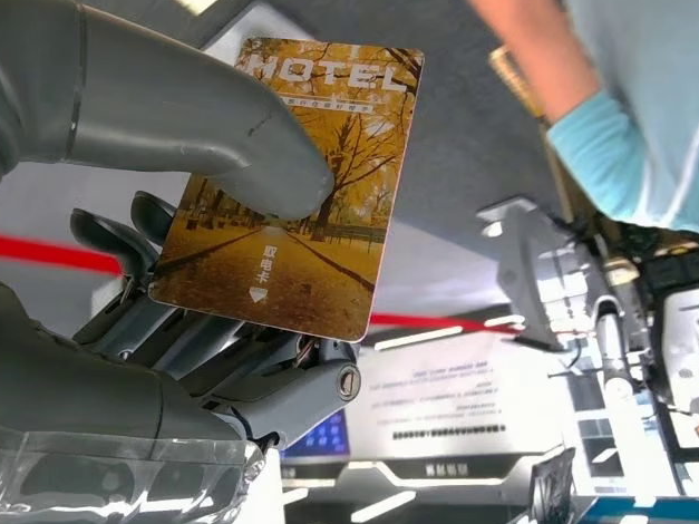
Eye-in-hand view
The camera is separated from the point at x=535, y=313 by three hundred eleven centimetres.
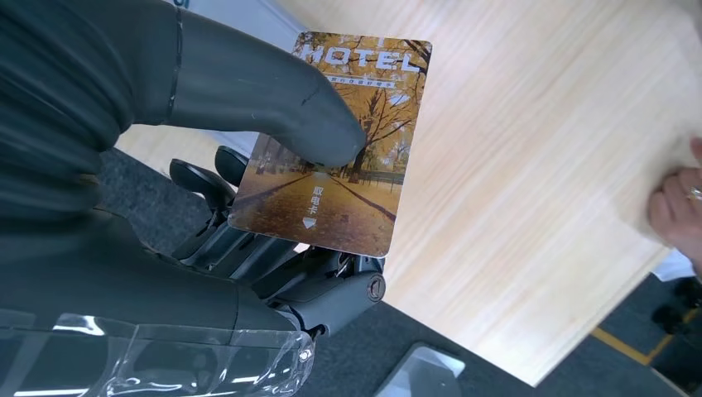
The camera is separated from the point at x=401, y=320 by one hundred thirty-three centimetres.
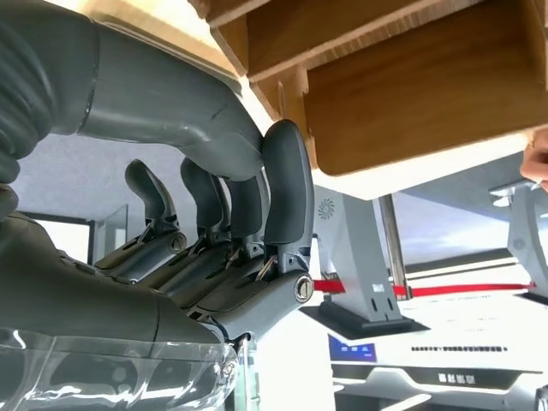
The camera is separated from the point at x=316, y=312 by one hundred thirty-nine centimetres.
